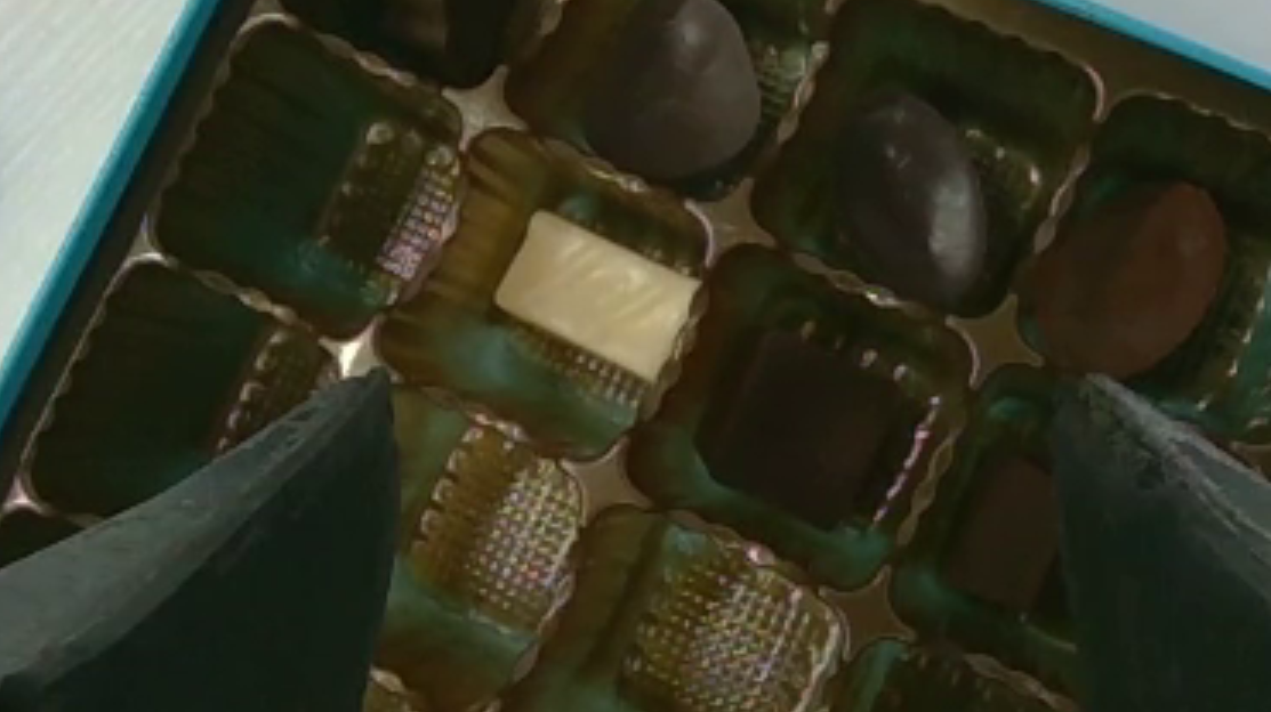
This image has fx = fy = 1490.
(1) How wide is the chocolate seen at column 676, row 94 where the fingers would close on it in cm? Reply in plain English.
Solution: Roughly 2.6 cm.
